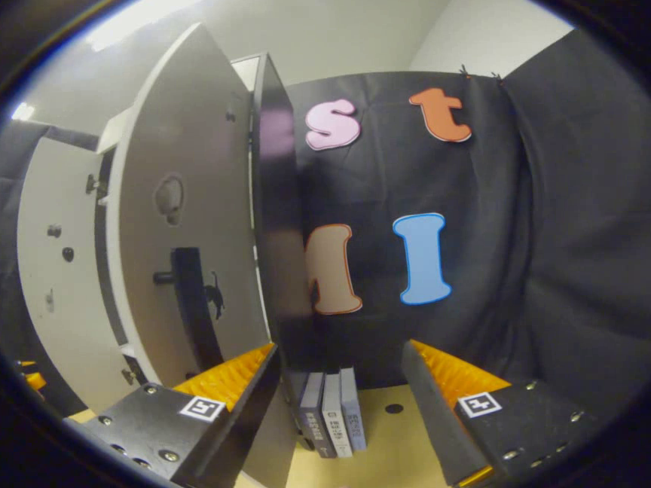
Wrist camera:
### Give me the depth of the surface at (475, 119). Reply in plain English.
Maybe 25.0 inches.

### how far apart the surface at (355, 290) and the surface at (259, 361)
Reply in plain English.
24.9 inches

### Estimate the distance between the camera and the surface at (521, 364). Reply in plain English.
24.0 inches from the camera.

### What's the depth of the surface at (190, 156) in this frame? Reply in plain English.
8.8 inches, roughly.

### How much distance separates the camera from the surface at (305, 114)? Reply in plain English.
The depth is 29.9 inches.

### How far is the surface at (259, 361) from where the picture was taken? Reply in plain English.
Roughly 4.7 inches from the viewpoint.

